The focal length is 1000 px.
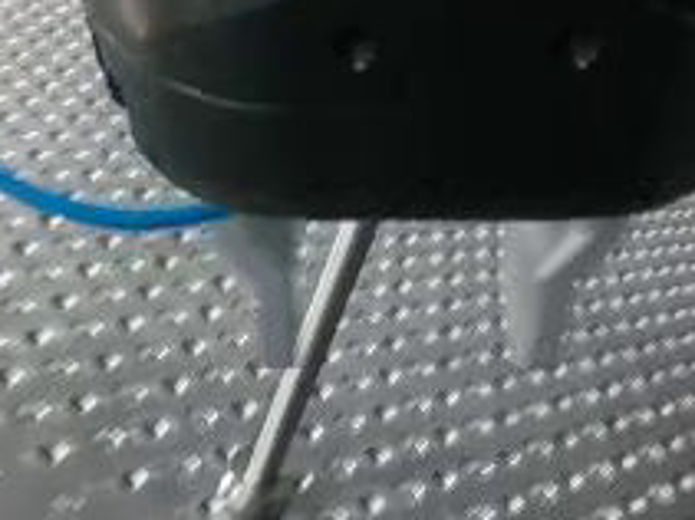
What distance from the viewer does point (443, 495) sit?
0.906 ft

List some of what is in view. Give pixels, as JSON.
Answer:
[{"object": "post", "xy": [307, 340]}]

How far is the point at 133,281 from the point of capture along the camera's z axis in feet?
1.028

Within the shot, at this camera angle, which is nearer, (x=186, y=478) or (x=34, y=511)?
(x=34, y=511)

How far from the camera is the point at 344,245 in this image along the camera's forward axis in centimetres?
21.2

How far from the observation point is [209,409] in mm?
274

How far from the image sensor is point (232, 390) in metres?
0.284

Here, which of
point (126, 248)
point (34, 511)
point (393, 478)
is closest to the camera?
point (34, 511)

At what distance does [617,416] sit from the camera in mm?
344

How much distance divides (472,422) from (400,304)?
0.200ft

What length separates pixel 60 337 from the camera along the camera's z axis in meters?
0.278

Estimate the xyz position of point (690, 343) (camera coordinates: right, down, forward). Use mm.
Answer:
(140, 34, 411)

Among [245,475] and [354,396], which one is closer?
[245,475]

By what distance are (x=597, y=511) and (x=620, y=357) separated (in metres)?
0.098

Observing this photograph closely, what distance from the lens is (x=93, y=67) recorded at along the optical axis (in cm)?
44.6

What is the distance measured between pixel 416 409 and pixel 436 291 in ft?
0.244

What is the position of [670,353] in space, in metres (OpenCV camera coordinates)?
(0.127, 0.037, 0.397)

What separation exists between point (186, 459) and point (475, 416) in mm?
102
